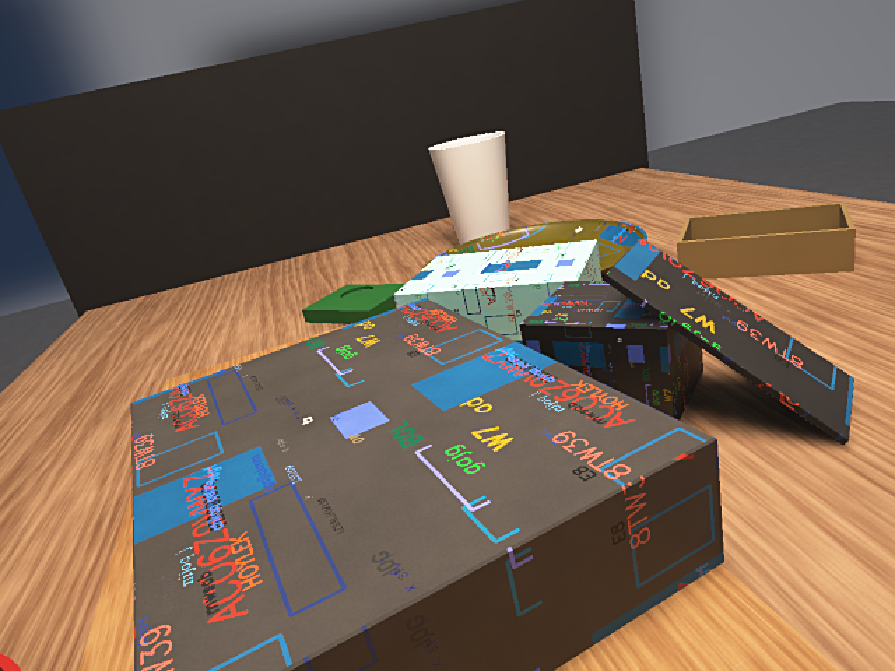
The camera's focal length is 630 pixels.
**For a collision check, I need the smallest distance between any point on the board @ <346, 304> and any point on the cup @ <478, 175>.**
15.7cm

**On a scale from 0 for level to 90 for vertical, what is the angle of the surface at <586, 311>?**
0 deg

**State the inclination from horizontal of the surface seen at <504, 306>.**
90 deg

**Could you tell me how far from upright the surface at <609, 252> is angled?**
90 deg

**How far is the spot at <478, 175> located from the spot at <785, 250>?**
33.3cm

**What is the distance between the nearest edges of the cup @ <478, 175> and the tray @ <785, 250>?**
22.7cm

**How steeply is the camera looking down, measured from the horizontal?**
21 deg

